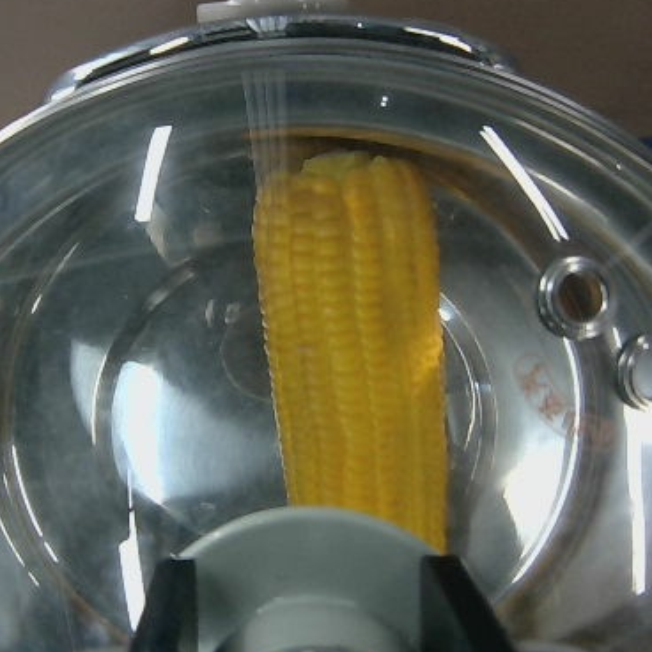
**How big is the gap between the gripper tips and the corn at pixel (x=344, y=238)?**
9.0 cm.

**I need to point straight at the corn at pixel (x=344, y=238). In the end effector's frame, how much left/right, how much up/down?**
1.3 cm right; 7.0 cm up.

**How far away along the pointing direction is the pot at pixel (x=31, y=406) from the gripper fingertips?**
10.4 cm.

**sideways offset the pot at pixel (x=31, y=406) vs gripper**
8.1 cm left.

